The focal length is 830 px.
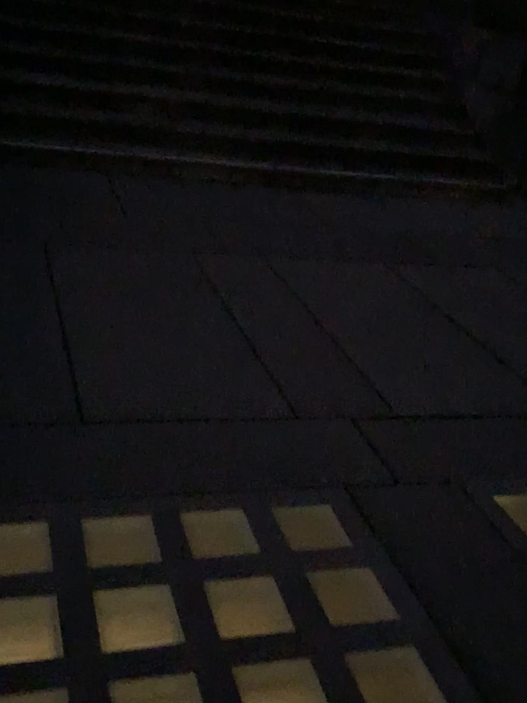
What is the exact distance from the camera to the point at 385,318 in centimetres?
382

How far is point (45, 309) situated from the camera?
3.27 meters

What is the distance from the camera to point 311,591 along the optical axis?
2.10m

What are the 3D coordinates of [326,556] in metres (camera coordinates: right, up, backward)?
(0.17, -0.54, -2.23)

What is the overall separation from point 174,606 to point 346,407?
1211 mm

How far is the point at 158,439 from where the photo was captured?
2.59 m

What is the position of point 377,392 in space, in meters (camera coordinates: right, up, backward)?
(0.43, -0.15, -3.15)

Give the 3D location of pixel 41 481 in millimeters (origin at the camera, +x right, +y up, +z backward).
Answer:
(-616, -362, -2301)

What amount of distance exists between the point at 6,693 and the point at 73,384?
1.26 m

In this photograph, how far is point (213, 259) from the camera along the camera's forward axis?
163 inches

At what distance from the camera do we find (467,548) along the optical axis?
7.72 feet

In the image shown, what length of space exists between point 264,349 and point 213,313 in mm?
346

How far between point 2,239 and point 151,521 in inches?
84.2

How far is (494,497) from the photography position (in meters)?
2.62

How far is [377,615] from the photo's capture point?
2053 mm

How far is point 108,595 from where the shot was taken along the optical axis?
6.47 ft
